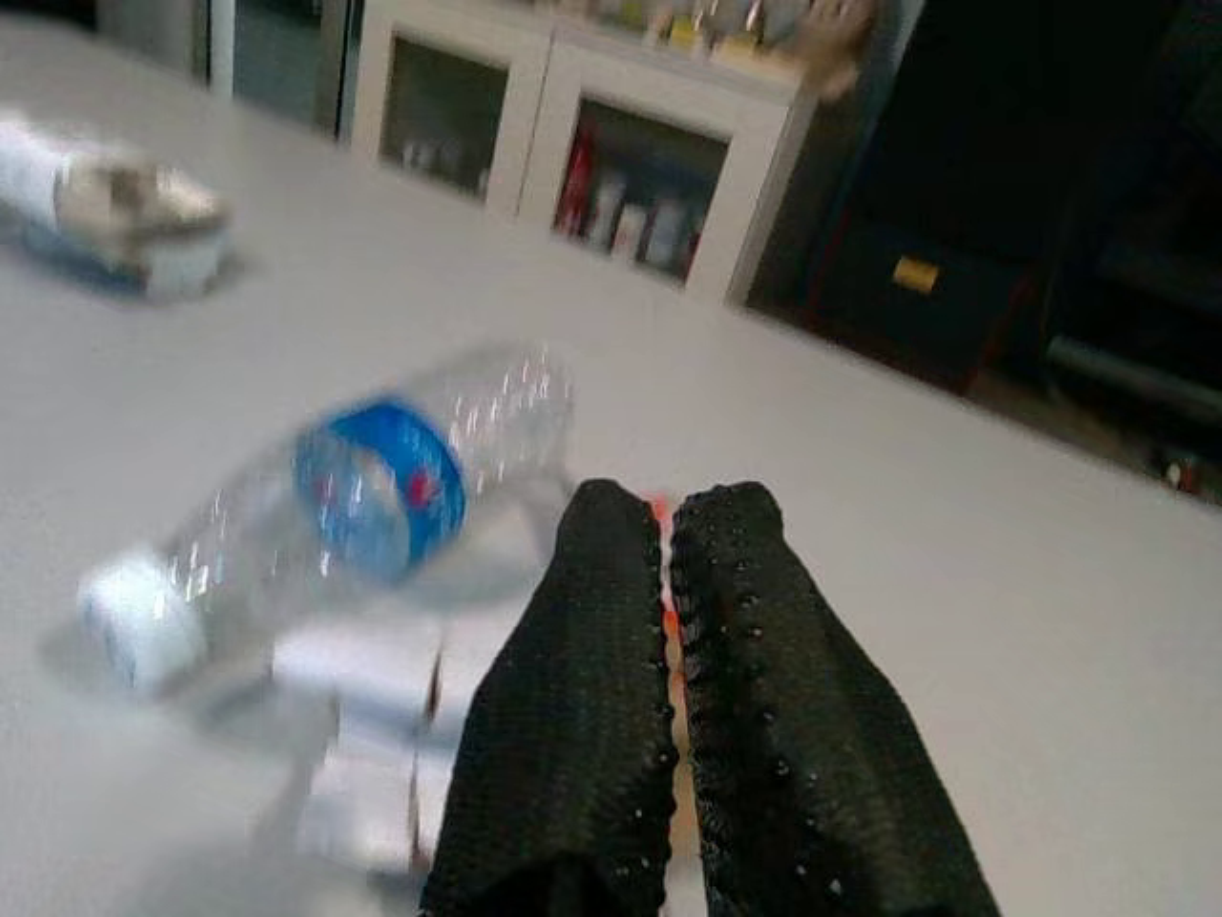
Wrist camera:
Please estimate the real-world length of the bottle @ x=325, y=524, taking its longest visible dimension. Use inches.
6.0
Give your best guess for how wide the bottle @ x=325, y=524 is. Use inches.
1.9
